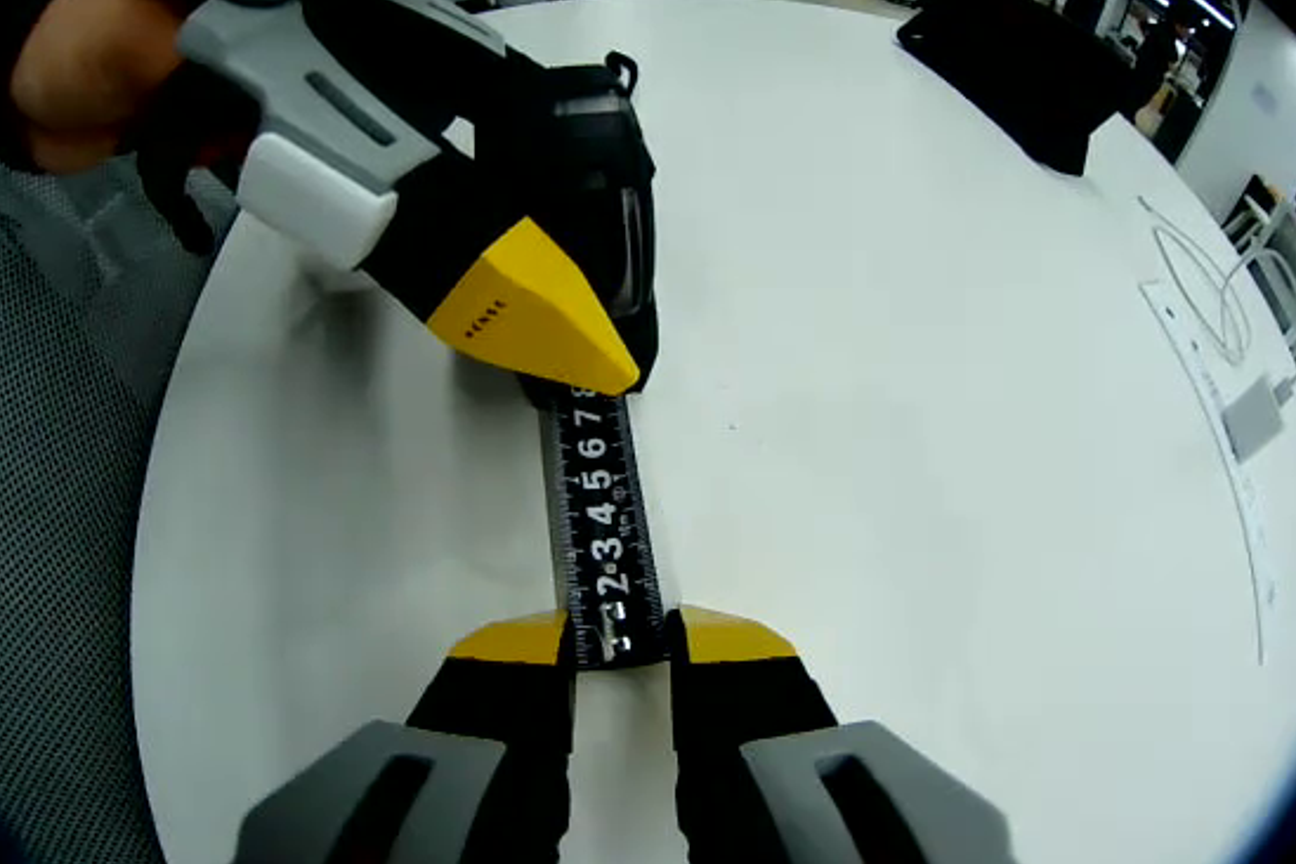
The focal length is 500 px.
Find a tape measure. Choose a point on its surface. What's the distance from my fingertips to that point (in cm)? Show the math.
Where the fingertips would meet: pixel (621, 606), depth ≈ 12.5 cm
Tape measure: pixel (600, 534), depth ≈ 12.5 cm
Ahead = object depth − fingertip depth = 12.5 − 12.5 = 0.0 cm
Right of the fingertips ≈ -0.6 cm
Down from the fingertips ≈ -2.1 cm
Straight-line distance = √(ahead² + right² + down²) = √(0.0² + (-0.6)² + (-2.1)²) = 2.2 cm
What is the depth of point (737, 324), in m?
0.176
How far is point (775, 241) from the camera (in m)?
0.199
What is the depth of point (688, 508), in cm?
14.1
